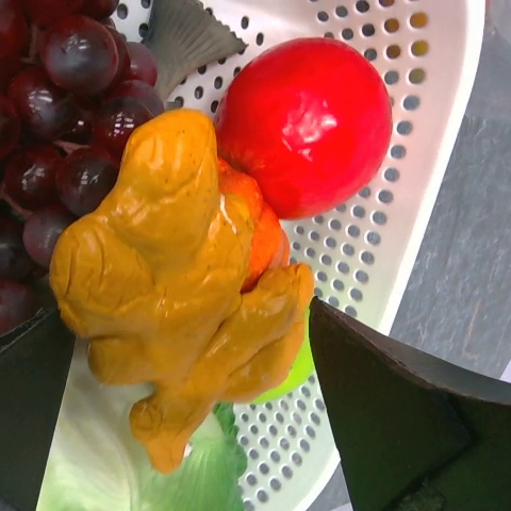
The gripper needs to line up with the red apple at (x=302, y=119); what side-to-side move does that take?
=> Estimate: 4.6 cm to the right.
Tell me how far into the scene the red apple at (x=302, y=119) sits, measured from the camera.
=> About 16.8 cm from the camera.
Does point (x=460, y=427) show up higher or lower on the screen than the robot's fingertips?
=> Point (x=460, y=427) is lower in the picture.
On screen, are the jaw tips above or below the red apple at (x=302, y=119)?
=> In the image, the jaw tips are below the red apple at (x=302, y=119).
